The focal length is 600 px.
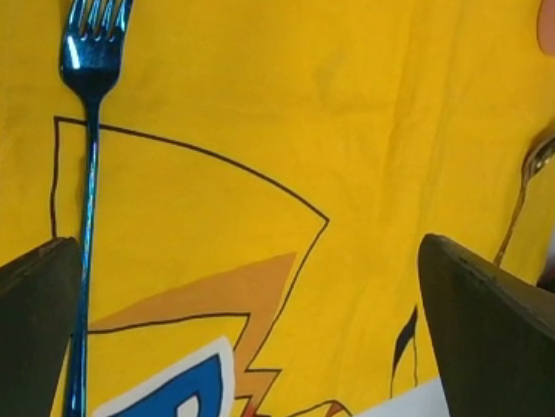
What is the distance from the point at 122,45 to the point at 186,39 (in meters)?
0.031

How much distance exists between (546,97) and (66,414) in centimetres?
41.9

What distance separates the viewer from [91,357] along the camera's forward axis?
25.1 centimetres

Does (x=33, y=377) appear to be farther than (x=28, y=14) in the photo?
No

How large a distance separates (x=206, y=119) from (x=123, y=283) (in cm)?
7.8

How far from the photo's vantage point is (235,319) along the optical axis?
1.004ft

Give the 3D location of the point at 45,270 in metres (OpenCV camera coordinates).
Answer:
(-0.049, 0.013, 0.124)

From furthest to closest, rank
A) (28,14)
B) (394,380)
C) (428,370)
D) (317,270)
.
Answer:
(428,370) → (394,380) → (317,270) → (28,14)

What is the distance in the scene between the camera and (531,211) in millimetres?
526

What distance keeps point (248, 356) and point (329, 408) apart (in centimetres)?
10.1

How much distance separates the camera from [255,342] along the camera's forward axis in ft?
1.058

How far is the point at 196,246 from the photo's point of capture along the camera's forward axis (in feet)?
0.895

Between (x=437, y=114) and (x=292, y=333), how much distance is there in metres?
0.162

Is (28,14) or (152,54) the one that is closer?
(28,14)

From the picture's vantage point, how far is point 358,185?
1.129 feet

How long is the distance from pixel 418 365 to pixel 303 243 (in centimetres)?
19.4

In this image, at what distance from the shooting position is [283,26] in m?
0.270

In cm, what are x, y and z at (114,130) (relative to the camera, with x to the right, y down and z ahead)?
(-6.2, -3.0, 22.5)

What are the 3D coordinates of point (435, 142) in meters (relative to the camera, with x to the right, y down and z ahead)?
(0.100, -0.042, 0.386)

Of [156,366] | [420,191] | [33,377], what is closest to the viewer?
[33,377]

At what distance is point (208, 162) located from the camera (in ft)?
0.863

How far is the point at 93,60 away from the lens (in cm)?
20.8

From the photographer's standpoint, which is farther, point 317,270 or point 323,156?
point 317,270
